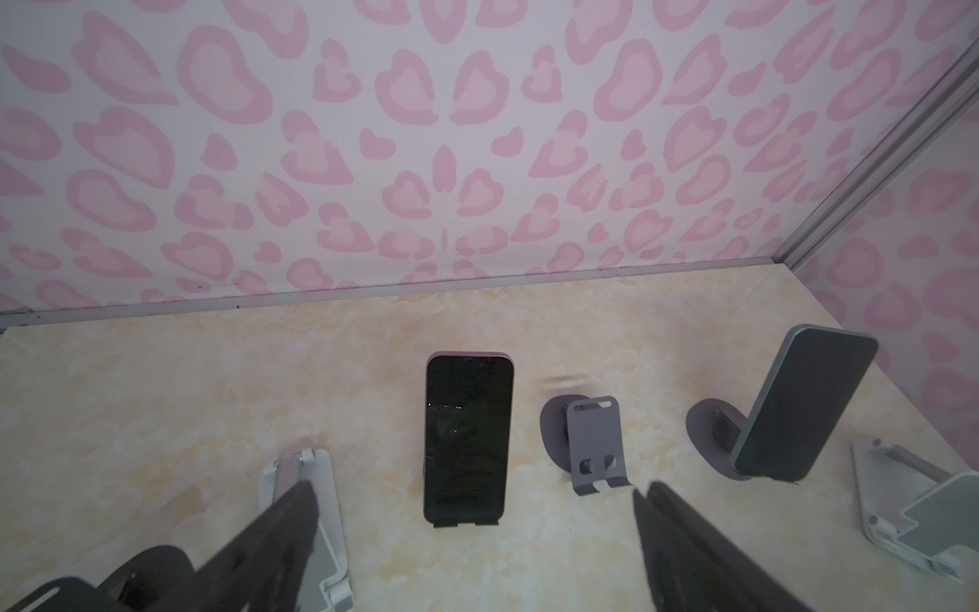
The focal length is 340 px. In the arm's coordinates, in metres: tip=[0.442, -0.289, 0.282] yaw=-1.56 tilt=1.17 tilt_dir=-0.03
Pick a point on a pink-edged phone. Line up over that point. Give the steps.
Pink-edged phone: at (469, 434)
Going straight down, the gripper lands at: (447, 582)
Gap right in the picture ≈ 0.012 m
Gap up in the picture ≈ 0.086 m
Picture right, in the arm's axes = (cos(yaw), sin(yaw)) = (cos(-1.56), sin(-1.56)) = (0.011, -1.000)
Picture up, in the arm's axes = (-sin(yaw), cos(yaw)) = (1.000, 0.011)
Move = gap right * picture right + gap up * picture up = 0.012 * (0.011, -1.000) + 0.086 * (1.000, 0.011) = (0.086, -0.011) m
Target = tip + move = (0.442, -0.289) + (0.086, -0.011) = (0.528, -0.300) m
Distance to move = sqrt(0.086^2 + (-0.011)^2) = 0.087 m
Already lined up (within 0.02 m)? 0.087 >= 0.02, so no
